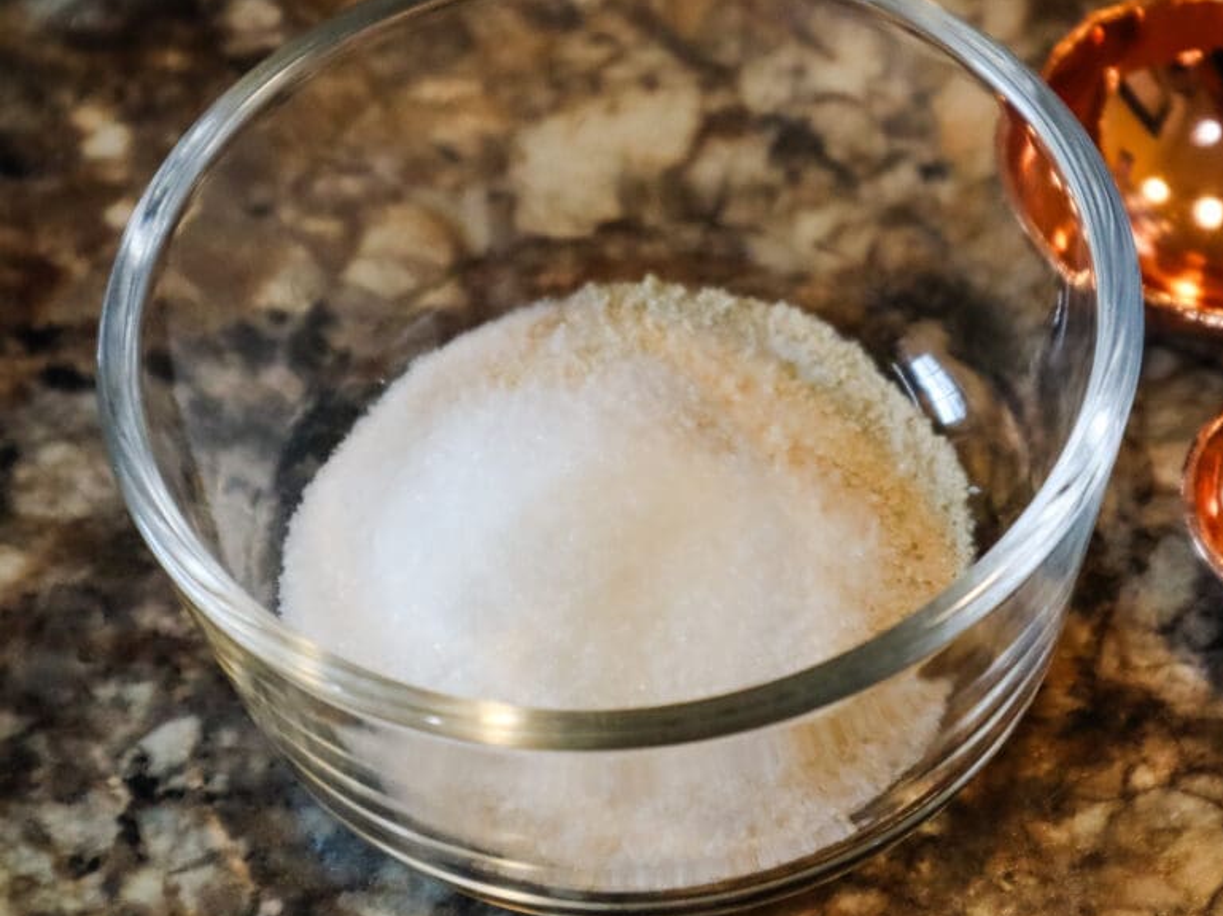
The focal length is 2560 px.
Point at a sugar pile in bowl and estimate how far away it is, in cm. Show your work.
Pixel: (632, 571)
Endpoints: (285, 566), (955, 571)
Span in the image = sqrt((955 - 285)^2 + (571 - 566)^2) = 670 px
Physical span: about 6.7 cm
Depth = focal length * physical span / span in the image = 2560 * 6.7 / 670 = 25.6 cm
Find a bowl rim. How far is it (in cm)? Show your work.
Pixel: (683, 718)
Endpoints: (105, 431), (1139, 310)
Span in the image = sqrt((1139 - 105)^2 + (431 - 310)^2) = 1041 px
Physical span: about 9.6 cm
Depth = focal length * physical span / span in the image = 2560 * 9.6 / 1041 = 23.6 cm
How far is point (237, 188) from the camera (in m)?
0.269
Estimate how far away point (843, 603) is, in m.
0.250
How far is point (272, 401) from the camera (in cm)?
27.7
